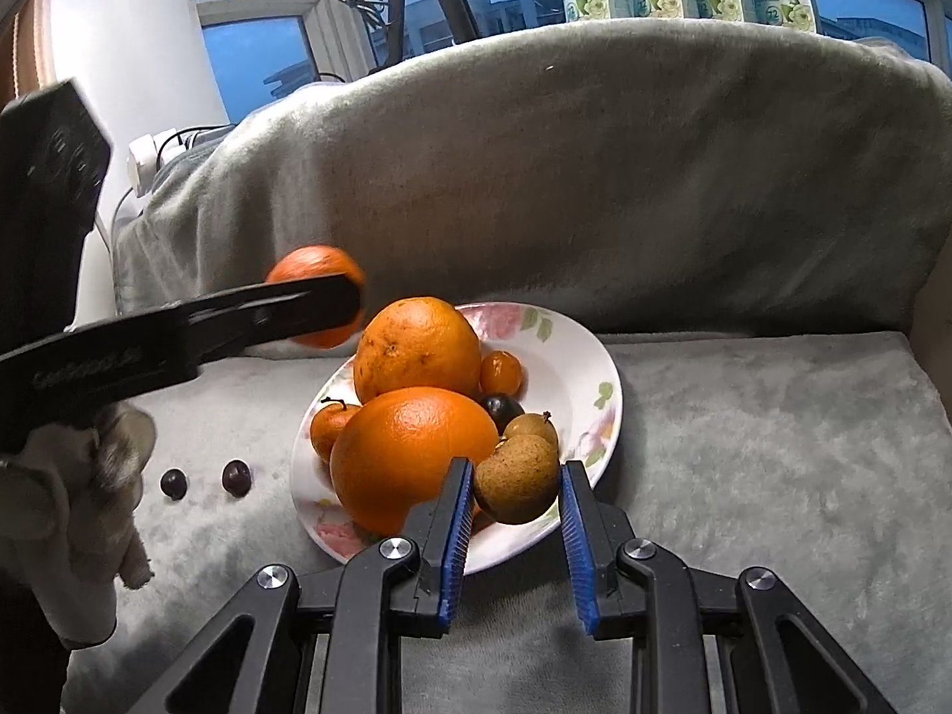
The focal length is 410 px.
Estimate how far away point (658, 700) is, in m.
0.041
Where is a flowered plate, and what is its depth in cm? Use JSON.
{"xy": [572, 376], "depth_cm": 21.1}
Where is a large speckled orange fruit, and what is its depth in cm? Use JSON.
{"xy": [393, 453], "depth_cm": 14.3}
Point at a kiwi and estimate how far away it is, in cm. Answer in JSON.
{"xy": [517, 483], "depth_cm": 10.8}
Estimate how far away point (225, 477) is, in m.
0.215
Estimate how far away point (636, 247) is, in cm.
21.9
